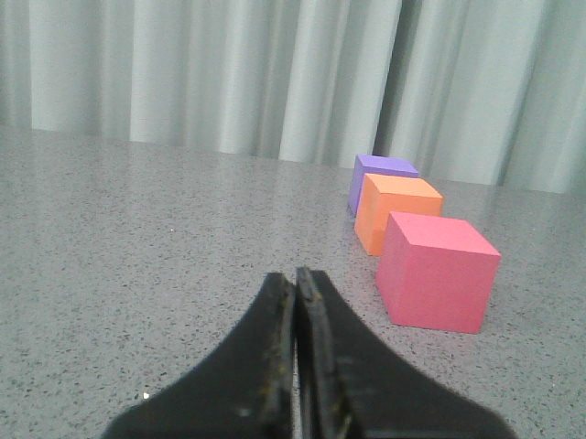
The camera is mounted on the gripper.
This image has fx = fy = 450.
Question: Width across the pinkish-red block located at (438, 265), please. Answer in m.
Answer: Around 0.080 m across.

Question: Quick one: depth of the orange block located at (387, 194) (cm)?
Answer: 39.1 cm, roughly.

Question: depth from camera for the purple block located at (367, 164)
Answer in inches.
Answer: The depth is 19.3 in.

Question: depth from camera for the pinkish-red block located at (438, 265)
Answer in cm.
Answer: Somewhere near 29.3 cm.

